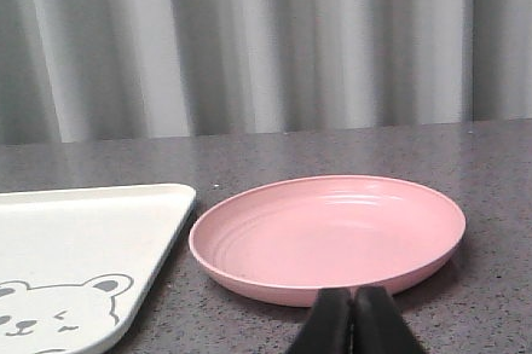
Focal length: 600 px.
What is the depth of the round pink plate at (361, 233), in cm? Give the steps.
Physical size ≈ 18.4 cm
Opposite edges: (197, 259), (463, 218)
Size in the image = sqrt((463 - 197)^2 + (259 - 218)^2) = 269 px
Distance = focal length * physical size / size in the image = 600 * 18.4 / 269 = 41.0 cm
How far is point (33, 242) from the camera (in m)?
0.47
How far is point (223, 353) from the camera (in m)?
0.33
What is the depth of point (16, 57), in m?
0.79
